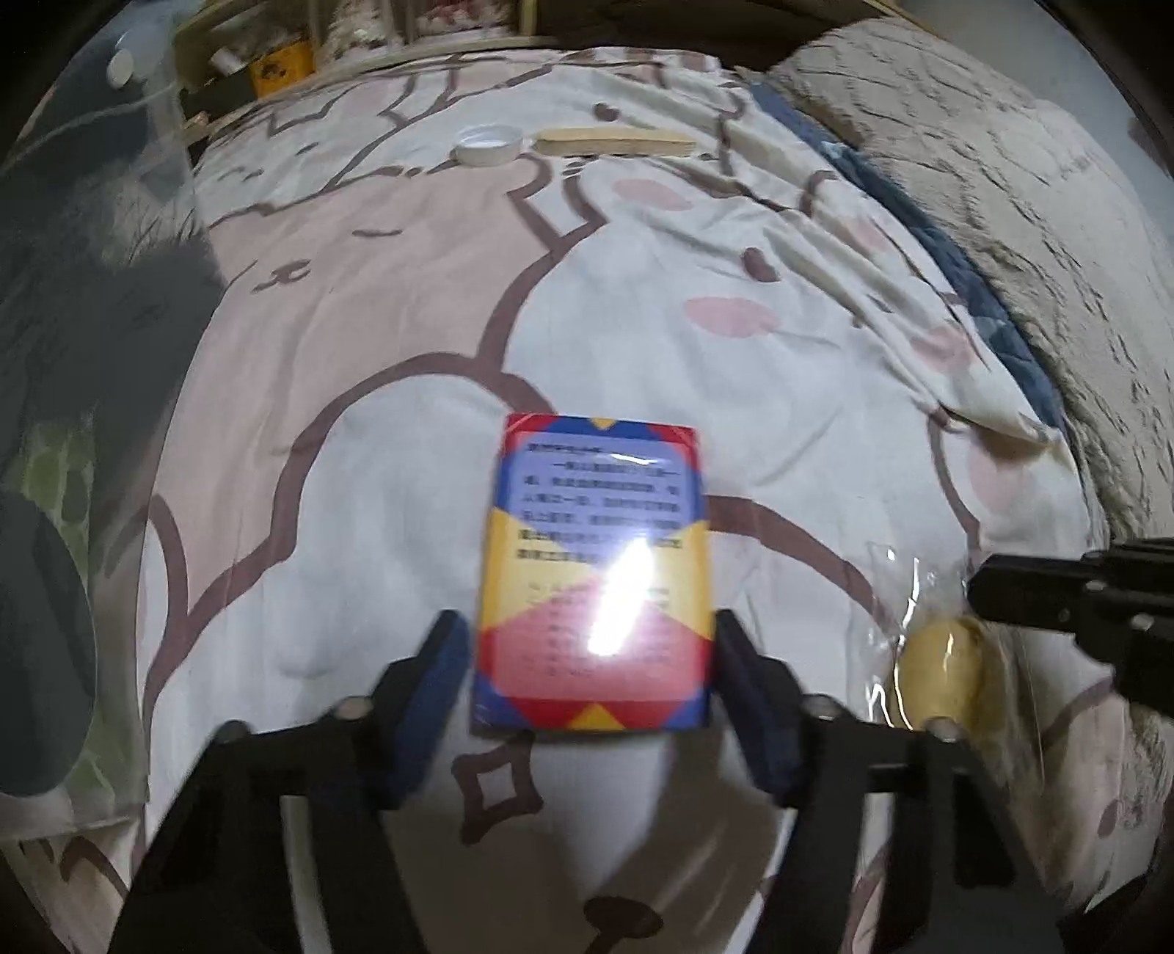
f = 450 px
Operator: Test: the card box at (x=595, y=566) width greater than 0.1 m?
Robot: No.
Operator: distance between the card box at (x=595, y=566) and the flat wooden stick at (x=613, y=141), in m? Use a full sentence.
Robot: As the crow flies, the card box at (x=595, y=566) to the flat wooden stick at (x=613, y=141) is 0.323 m.
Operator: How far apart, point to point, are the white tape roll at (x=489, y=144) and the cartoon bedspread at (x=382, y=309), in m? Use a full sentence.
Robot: The distance separating the white tape roll at (x=489, y=144) and the cartoon bedspread at (x=382, y=309) is roughly 0.202 m.
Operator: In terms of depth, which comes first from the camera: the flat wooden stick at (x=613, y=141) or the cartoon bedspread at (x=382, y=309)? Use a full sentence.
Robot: Comparing the flat wooden stick at (x=613, y=141) with the cartoon bedspread at (x=382, y=309), the nearer to the camera is the cartoon bedspread.
